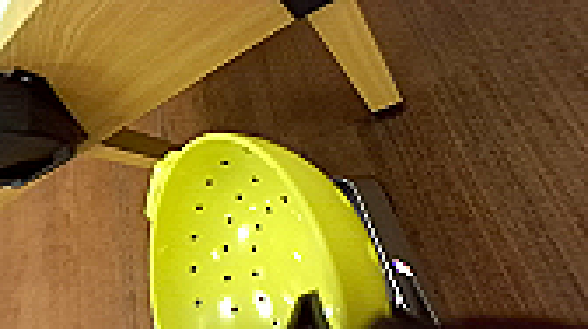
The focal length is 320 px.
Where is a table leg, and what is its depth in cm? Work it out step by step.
Pixel: (355, 57)
Edge pixels: (342, 64), (376, 47)
Apparent size = √((376 - 342)² + (64 - 47)²) = 38 px
Physical size ≈ 7.2 cm
Depth = focal length × physical size / apparent size = 320 × 7.2 / 38 = 60.6 cm
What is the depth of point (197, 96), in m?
1.341
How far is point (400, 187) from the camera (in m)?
0.819
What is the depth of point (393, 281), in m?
0.515
